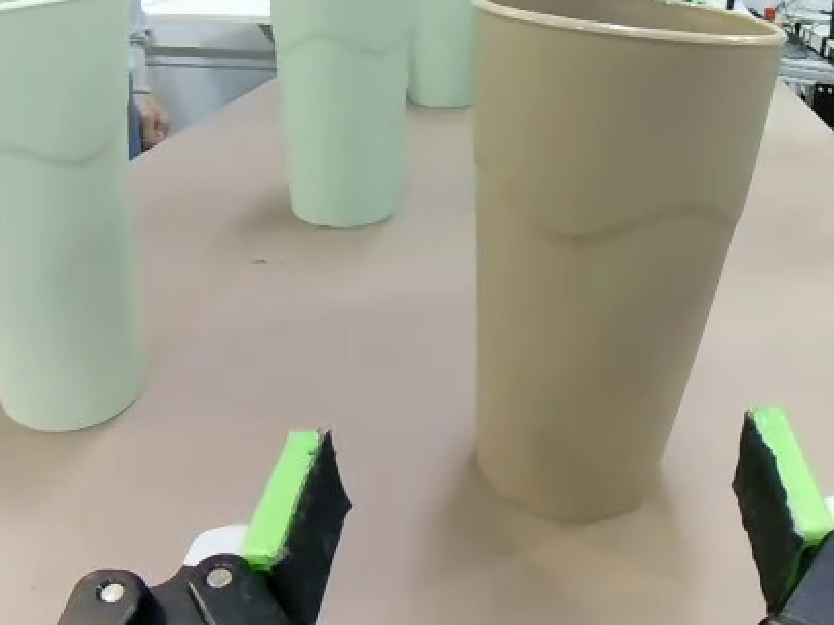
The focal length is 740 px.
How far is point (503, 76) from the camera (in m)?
0.183
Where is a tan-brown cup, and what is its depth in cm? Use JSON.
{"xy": [621, 105], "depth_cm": 16.7}
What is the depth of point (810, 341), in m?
0.336
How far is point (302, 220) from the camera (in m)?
0.439
